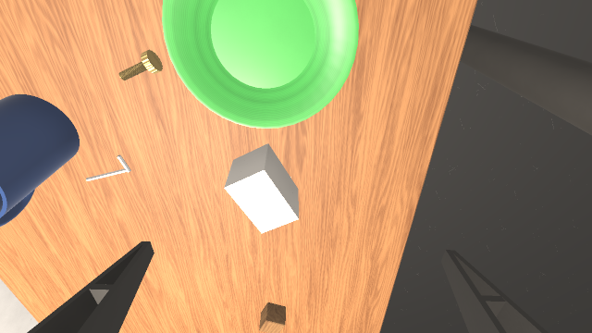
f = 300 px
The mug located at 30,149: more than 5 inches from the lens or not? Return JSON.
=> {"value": true}
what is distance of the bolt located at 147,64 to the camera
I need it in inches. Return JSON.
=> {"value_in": 9.9}
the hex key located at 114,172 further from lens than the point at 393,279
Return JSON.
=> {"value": false}
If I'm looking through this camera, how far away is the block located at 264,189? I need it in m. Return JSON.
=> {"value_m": 0.285}
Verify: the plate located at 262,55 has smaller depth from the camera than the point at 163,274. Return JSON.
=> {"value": true}
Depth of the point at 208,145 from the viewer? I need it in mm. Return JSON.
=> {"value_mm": 317}
